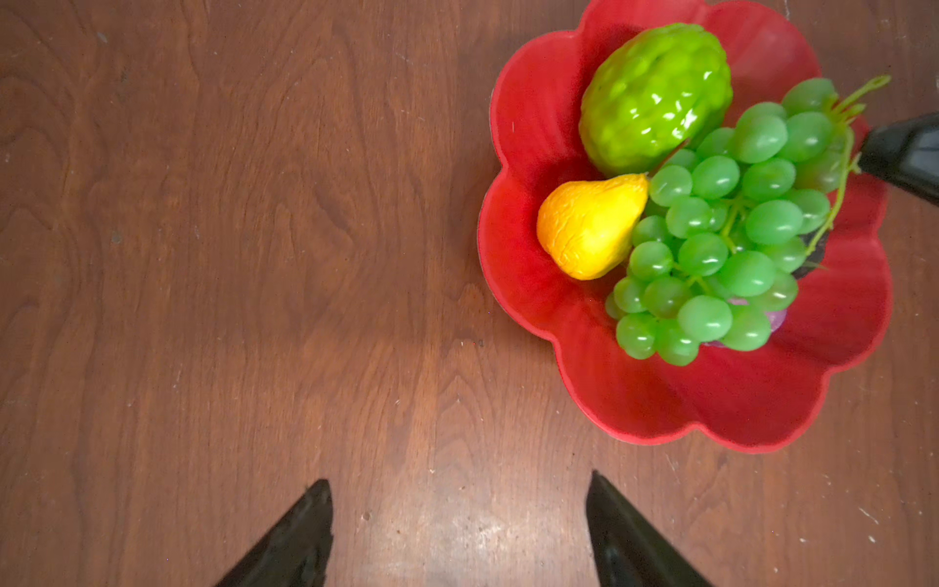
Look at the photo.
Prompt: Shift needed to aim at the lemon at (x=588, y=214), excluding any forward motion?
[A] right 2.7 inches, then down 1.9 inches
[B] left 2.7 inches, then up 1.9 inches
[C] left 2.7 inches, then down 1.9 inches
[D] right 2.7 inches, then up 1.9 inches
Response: [D] right 2.7 inches, then up 1.9 inches

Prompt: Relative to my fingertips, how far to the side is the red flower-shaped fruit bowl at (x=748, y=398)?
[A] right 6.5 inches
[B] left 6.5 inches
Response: [A] right 6.5 inches

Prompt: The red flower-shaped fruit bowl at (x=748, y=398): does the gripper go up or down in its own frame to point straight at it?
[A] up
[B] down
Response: [B] down

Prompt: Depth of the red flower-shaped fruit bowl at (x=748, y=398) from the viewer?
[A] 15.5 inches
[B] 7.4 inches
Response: [B] 7.4 inches

